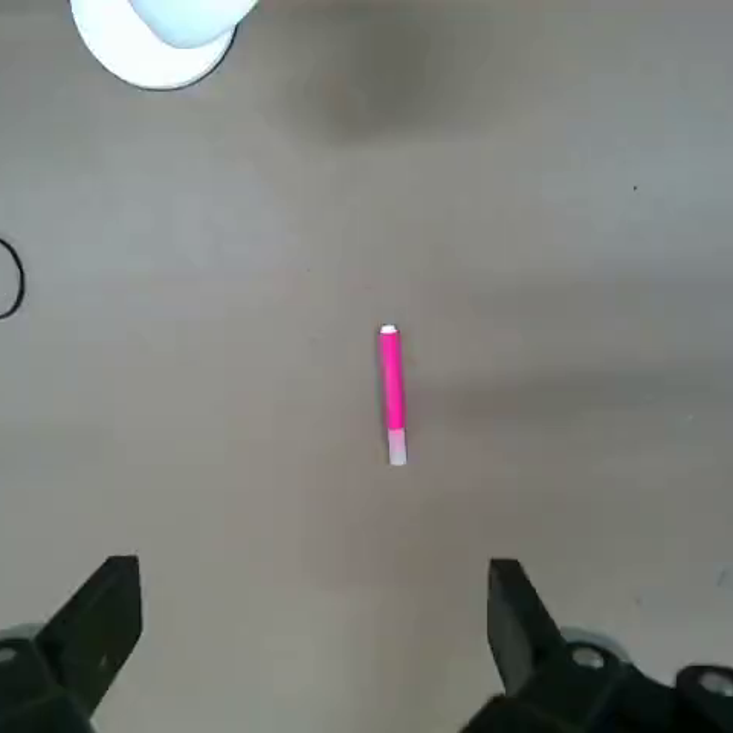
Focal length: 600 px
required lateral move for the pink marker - Right.
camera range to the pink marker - 55.1 centimetres.
